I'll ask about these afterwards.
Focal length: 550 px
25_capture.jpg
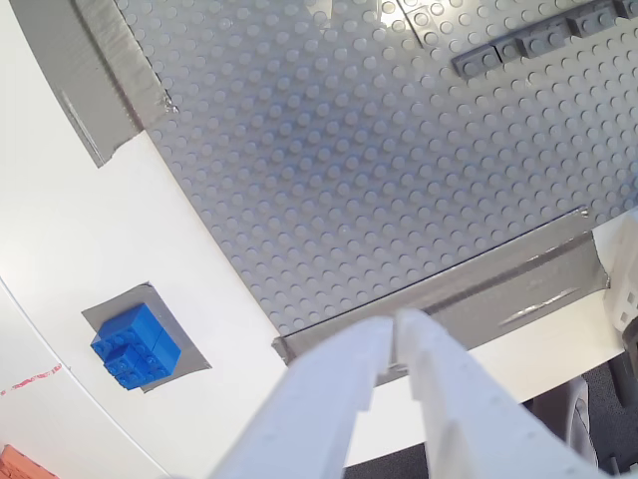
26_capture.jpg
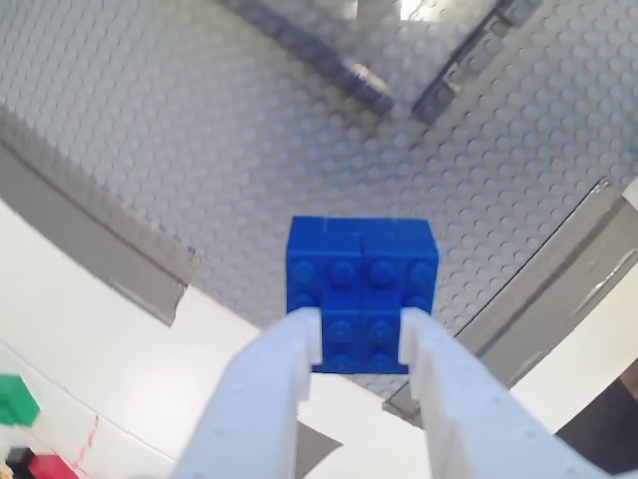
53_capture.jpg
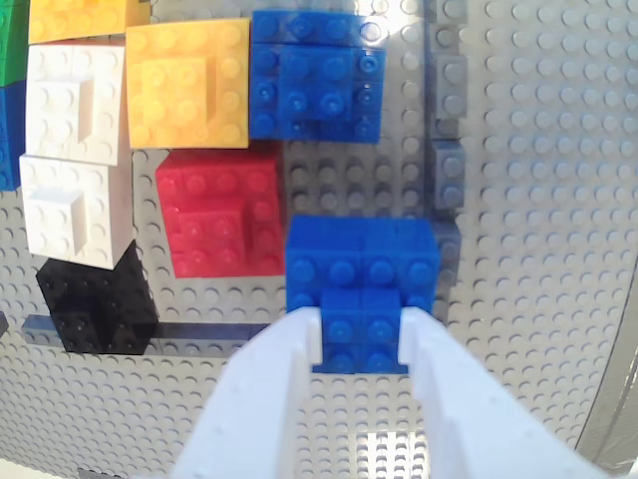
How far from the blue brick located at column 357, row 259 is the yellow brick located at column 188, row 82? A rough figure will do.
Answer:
5 cm
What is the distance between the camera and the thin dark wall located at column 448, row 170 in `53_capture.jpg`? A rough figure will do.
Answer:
14 cm
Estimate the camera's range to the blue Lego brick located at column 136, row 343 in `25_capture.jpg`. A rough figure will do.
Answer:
23 cm
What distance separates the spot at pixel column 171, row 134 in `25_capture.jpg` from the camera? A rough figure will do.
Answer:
21 cm
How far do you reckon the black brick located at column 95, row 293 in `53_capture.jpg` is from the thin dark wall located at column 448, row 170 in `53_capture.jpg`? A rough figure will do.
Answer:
11 cm
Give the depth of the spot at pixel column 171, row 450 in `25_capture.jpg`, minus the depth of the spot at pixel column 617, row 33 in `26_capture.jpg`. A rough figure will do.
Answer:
11 cm
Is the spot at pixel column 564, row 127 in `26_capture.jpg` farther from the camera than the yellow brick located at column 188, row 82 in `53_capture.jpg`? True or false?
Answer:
true
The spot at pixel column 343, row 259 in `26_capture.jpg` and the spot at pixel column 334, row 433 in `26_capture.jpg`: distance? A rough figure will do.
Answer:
20 cm
